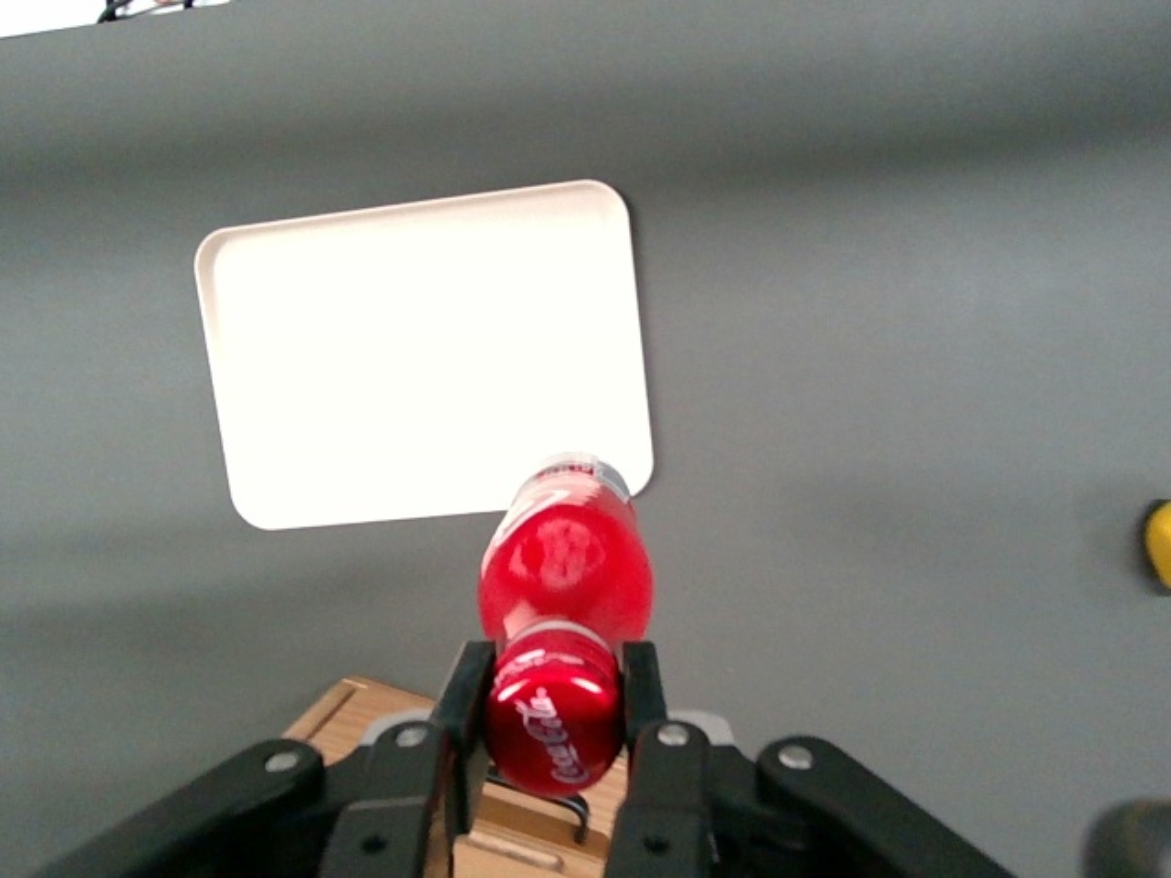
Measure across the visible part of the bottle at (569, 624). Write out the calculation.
Real span ≈ 4.2 cm
Opposite edges: (483, 624), (646, 624)
Span in pixels = 646 - 483 = 163 px
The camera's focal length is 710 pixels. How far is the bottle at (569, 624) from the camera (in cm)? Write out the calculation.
Distance = focal length * real span / span in pixels = 710 * 4.2 / 163 = 18.3 cm
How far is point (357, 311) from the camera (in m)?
0.600
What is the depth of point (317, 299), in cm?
60.1
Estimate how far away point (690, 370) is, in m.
0.587
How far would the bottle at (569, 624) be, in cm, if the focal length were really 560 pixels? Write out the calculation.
Distance = focal length * real span / span in pixels = 560 * 4.2 / 163 = 14.4 cm
